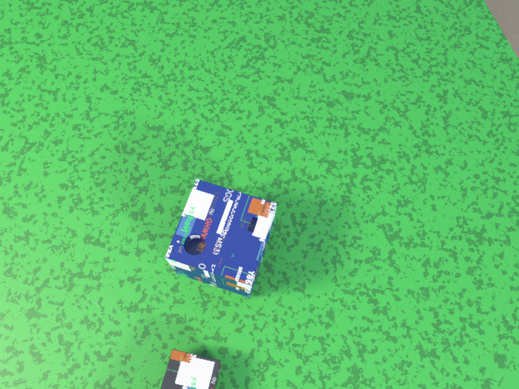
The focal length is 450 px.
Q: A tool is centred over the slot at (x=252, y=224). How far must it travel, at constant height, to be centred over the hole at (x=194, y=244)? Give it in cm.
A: 5.1 cm
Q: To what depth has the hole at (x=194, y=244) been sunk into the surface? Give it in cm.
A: 1.3 cm
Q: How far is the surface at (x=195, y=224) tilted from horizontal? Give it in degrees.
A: 0°
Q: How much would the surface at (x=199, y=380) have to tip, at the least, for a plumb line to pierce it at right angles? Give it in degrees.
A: 11°
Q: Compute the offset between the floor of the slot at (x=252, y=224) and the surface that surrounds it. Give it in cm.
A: 0.5 cm
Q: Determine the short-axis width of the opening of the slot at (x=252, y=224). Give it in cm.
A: 0.5 cm
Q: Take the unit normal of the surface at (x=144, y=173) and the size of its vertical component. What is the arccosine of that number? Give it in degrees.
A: 0°
